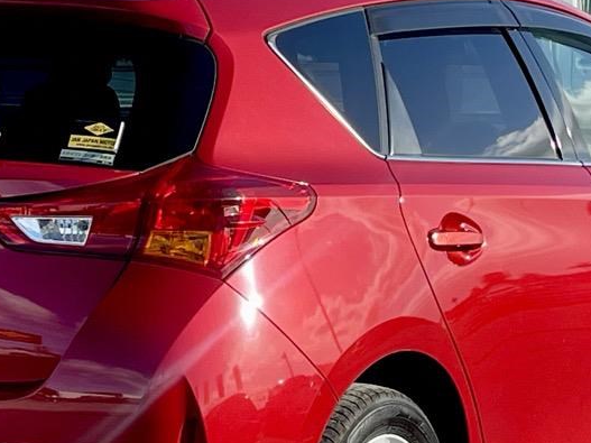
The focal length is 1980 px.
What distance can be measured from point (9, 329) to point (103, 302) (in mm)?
214

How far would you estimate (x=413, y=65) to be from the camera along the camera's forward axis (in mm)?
5005

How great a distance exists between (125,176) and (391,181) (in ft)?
2.47

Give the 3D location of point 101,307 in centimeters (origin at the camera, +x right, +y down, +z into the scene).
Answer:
(-40, 18, 409)

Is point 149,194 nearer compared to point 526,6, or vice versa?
point 149,194

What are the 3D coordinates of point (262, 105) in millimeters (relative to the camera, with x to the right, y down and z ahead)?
(-73, -257, 4423)

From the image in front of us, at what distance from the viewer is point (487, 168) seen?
5052 mm

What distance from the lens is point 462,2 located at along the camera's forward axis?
209 inches

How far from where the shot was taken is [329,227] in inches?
173

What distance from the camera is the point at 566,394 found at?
5.21 metres

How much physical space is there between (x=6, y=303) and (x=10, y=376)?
153 mm

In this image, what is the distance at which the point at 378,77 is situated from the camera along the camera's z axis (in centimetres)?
485

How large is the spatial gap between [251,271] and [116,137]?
43 centimetres

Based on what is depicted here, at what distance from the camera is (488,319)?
4.85 m

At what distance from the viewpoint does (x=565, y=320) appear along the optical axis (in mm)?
5161

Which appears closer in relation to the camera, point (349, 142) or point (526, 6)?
point (349, 142)

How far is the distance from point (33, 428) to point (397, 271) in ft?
3.14

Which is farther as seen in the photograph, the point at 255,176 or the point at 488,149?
the point at 488,149

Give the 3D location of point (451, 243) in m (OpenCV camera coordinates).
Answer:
(0.37, 0.05, 4.76)

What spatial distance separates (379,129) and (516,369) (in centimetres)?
72

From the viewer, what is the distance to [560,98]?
5490 millimetres
